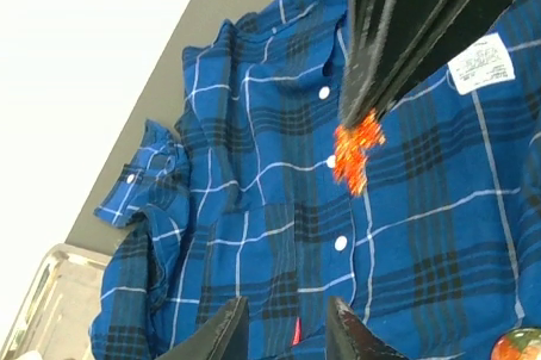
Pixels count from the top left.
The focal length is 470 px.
Swinging the camera left or right would put the shirt seen at (496, 221) closer to the centre of view. Which is it?
Right.

After a top-bottom mirror of this image, would the part of the shirt seen at (496, 221) sit in the right or left half?
Right.

